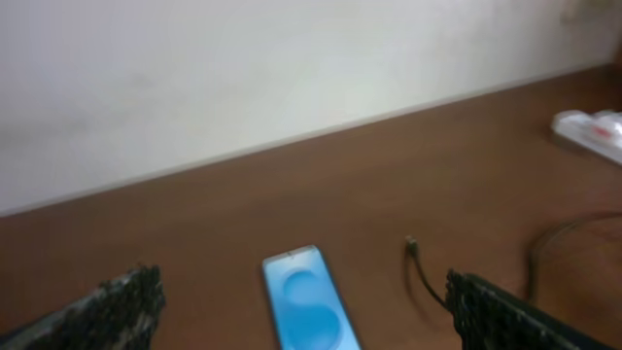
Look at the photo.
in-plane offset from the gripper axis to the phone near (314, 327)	right by 3 millimeters, then down by 215 millimeters
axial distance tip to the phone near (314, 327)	155 millimeters
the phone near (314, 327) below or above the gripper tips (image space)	below
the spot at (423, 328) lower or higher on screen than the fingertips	lower
